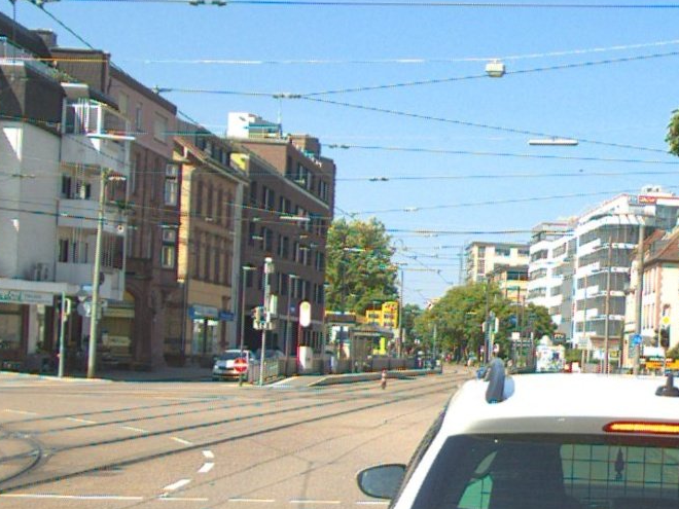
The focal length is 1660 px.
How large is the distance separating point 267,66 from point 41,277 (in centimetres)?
3348

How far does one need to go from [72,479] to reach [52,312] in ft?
194

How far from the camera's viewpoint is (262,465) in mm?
22655

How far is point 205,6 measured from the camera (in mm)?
21409

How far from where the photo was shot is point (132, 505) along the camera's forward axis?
16.3 metres

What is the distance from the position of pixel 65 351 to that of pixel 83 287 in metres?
6.43

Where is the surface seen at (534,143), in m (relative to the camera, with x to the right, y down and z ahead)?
(6.74, -3.71, 57.89)

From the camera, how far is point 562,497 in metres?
3.60

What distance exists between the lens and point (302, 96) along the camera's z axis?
28140mm

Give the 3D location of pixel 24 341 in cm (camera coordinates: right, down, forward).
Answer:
(-1340, 366, 7481)

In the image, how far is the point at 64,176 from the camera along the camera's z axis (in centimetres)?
7902

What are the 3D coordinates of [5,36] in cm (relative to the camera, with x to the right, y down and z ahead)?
(-1500, -944, 8021)

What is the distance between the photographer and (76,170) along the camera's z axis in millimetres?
80891

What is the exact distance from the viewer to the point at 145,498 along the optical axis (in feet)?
56.1

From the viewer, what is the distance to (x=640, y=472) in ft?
12.6
